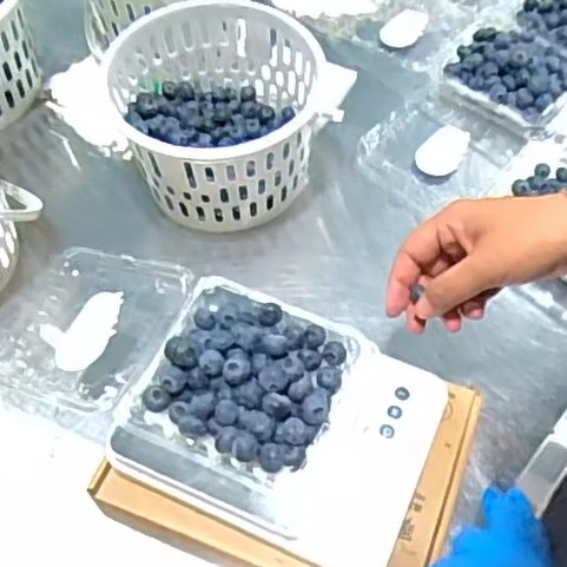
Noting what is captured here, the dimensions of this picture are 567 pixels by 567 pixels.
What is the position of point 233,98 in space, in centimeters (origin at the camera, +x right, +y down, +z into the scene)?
(-4.6, -17.4, 69.3)

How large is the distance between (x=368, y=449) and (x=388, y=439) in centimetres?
1.5

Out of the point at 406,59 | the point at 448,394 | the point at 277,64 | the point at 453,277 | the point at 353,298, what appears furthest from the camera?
the point at 406,59

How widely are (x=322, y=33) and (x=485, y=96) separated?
197 mm

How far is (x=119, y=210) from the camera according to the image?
2.157ft

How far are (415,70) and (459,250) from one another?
0.34 meters

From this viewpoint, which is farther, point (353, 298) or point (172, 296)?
point (353, 298)

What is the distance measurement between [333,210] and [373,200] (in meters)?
0.04

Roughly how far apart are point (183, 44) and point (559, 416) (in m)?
0.44

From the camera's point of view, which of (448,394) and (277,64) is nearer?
(448,394)

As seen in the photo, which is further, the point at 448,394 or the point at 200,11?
the point at 200,11

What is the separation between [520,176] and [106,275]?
36.9 cm

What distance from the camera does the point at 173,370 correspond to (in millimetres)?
448

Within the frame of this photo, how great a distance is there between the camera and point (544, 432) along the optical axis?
531 mm

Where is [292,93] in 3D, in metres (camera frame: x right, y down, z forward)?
(0.009, -0.173, 0.670)

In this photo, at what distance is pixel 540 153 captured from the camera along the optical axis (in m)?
0.66

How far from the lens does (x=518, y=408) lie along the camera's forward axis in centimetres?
54.1

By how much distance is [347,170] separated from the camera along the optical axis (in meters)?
0.68

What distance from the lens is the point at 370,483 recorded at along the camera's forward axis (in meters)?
0.46

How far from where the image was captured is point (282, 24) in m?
0.62

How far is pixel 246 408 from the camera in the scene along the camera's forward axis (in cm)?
43.9

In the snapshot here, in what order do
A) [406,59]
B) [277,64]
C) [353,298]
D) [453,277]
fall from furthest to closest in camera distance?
[406,59]
[277,64]
[353,298]
[453,277]

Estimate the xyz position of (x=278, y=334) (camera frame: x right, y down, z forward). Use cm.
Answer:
(-0.3, 3.2, 46.3)
